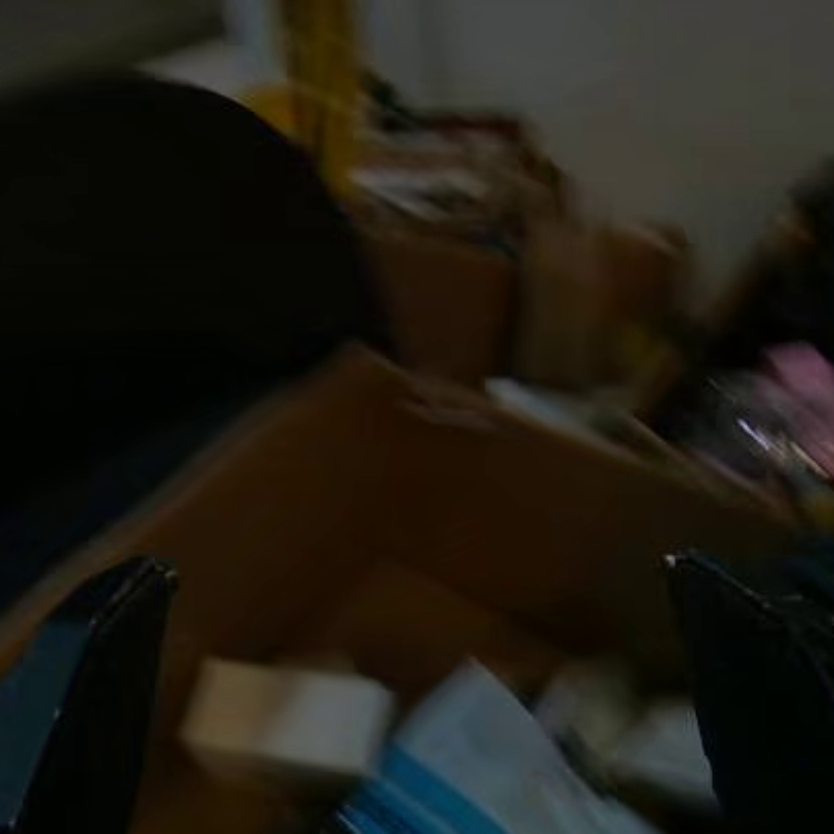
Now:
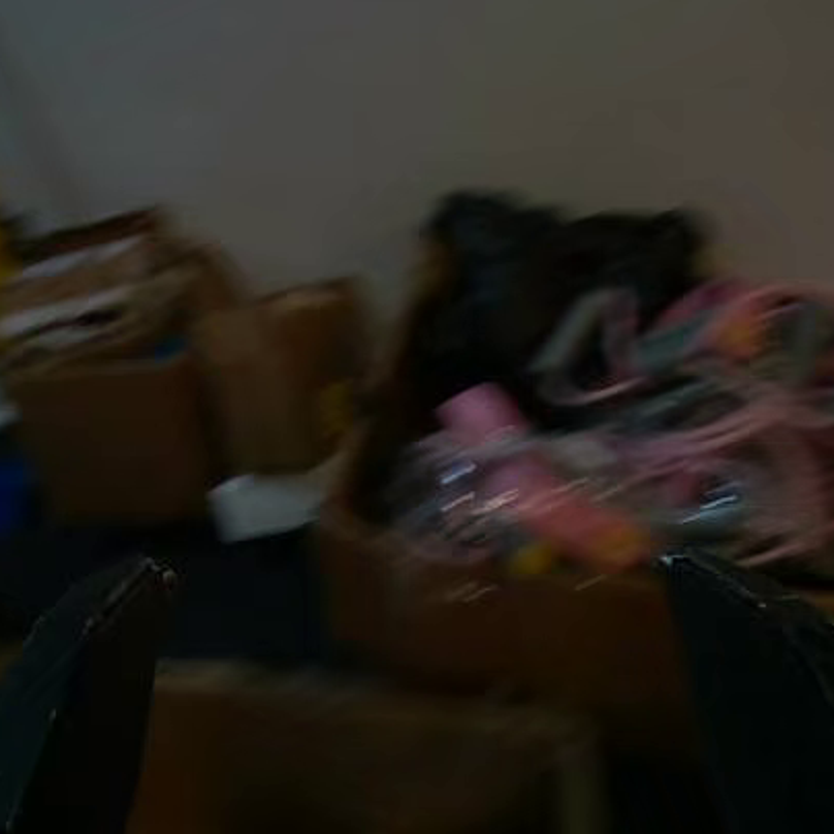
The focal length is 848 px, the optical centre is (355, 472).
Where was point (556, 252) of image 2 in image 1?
out of view
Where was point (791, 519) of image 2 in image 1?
out of view
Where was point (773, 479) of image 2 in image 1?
out of view
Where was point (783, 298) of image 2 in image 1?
out of view
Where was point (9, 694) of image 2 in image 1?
on the gripper
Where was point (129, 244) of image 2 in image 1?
[490, 133]
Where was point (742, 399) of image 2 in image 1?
out of view
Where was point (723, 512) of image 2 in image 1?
out of view
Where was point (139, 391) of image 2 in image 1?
[455, 270]
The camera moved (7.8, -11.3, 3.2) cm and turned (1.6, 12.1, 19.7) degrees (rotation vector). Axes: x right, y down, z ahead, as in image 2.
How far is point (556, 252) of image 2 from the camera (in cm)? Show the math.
Match in image 1: out of view, so can't triangulate
Estimated depth ≈ 84.5 cm
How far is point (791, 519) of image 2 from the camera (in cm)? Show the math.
Match in image 1: out of view, so can't triangulate
Estimated depth ≈ 63.9 cm
